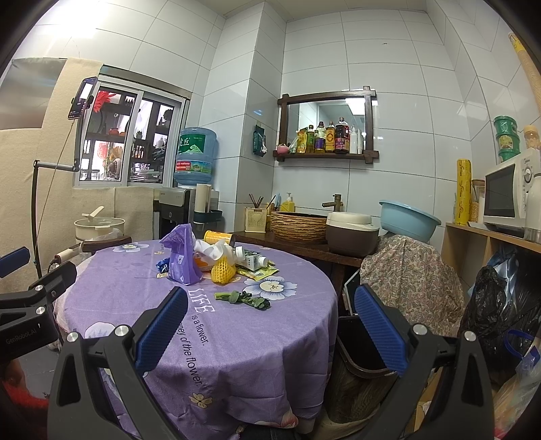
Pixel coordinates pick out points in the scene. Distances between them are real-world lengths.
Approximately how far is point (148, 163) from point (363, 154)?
147.8cm

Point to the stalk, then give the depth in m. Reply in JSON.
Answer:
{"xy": [242, 298], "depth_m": 0.411}

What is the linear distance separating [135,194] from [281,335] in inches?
50.51

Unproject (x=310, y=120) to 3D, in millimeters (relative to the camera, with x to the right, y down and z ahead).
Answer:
(291, -799, 1382)

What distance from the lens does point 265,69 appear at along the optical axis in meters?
1.260

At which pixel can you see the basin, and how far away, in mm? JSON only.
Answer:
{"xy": [407, 220], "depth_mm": 765}

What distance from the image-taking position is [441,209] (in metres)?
0.951

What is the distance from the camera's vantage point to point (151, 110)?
1.176 meters

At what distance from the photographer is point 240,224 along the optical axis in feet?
4.376

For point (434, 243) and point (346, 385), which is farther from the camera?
point (434, 243)

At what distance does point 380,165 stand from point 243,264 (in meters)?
1.087

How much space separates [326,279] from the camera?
0.574 m

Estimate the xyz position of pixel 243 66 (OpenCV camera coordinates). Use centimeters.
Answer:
(-20.4, -118.3, 117.1)

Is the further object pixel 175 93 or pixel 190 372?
pixel 175 93

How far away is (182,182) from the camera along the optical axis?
124.1 centimetres

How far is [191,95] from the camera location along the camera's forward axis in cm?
130.5

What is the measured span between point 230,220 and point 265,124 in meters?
0.751

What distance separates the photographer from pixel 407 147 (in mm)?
1035

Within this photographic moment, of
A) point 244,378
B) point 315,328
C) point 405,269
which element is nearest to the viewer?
point 244,378
